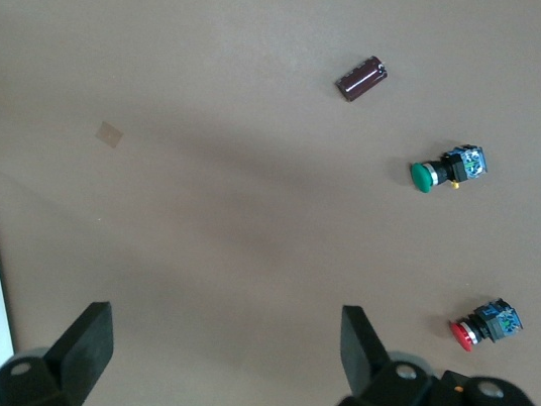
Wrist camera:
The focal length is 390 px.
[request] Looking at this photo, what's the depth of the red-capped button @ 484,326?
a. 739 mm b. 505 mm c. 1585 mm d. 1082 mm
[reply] b.
